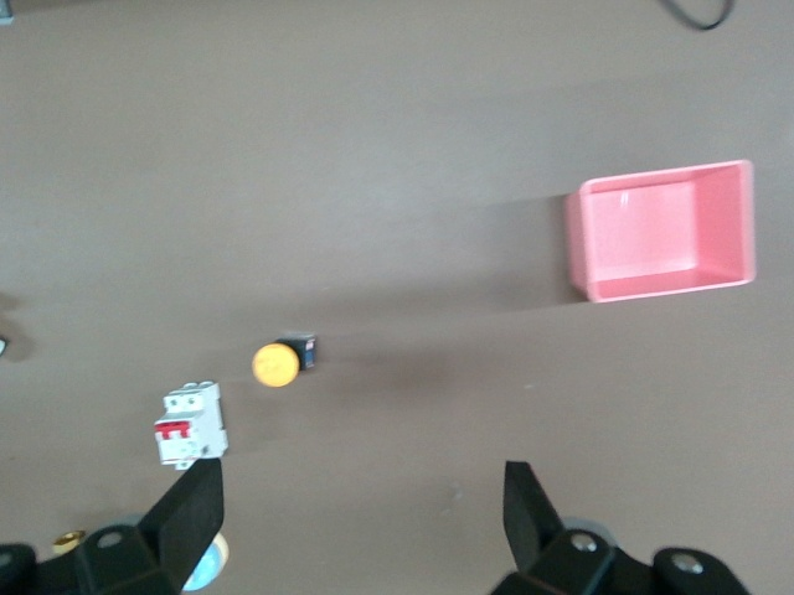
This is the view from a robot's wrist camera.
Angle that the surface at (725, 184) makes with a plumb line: 5 degrees
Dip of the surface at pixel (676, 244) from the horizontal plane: 1 degree
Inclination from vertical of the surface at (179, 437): 74 degrees
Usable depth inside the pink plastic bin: 6.6 centimeters
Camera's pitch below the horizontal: 83 degrees
